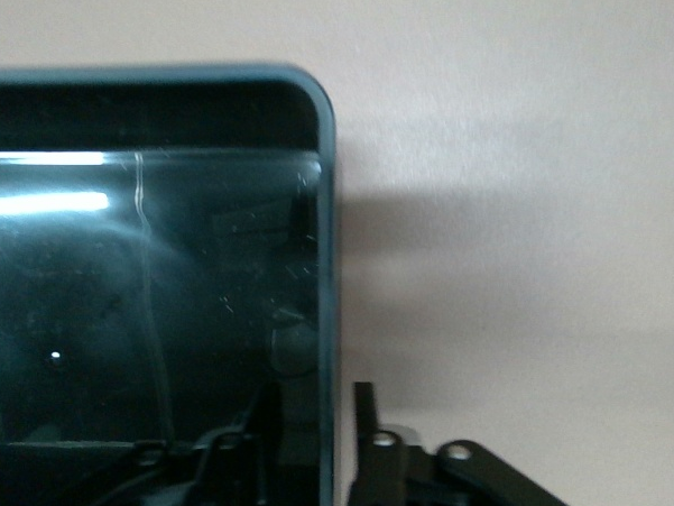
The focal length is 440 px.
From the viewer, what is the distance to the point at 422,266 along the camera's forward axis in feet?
0.673

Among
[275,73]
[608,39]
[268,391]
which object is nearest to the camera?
[275,73]

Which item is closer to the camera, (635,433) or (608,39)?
(608,39)

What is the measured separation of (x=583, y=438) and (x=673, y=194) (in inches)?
4.78

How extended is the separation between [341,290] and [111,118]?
120 mm

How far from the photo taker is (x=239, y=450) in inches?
4.52

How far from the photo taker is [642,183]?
189mm

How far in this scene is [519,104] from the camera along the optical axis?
191mm

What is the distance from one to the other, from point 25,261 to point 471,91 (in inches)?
8.79

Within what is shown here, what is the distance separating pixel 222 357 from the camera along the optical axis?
207 mm

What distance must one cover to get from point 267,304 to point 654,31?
0.678 ft

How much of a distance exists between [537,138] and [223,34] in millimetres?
152

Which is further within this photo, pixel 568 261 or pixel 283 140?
pixel 568 261

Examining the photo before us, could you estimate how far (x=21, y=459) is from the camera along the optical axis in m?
0.219

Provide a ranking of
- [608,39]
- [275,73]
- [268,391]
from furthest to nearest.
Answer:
[608,39] > [268,391] > [275,73]

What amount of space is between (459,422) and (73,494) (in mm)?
169

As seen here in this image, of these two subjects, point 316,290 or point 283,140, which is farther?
point 316,290

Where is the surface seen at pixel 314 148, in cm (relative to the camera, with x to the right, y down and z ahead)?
(-0.9, -4.3, 18.0)

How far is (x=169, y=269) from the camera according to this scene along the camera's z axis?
20.2cm

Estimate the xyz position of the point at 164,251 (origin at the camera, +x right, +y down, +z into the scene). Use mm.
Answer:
(-80, -1, 201)

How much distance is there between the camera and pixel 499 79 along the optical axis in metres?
0.190

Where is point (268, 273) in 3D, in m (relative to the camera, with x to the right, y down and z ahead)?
(-0.031, 0.009, 0.199)

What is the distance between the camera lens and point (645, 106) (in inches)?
7.28
